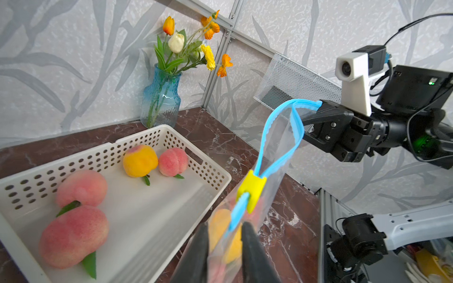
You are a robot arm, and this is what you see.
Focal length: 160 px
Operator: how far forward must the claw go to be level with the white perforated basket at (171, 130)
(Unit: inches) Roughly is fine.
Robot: That'd be 15 inches.
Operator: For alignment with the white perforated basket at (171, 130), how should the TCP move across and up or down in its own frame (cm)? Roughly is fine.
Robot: The gripper should go 16 centimeters to the left and 10 centimeters down.
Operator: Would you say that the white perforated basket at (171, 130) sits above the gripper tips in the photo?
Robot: Yes.
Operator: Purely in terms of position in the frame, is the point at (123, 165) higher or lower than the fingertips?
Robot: The point at (123, 165) is higher in the frame.
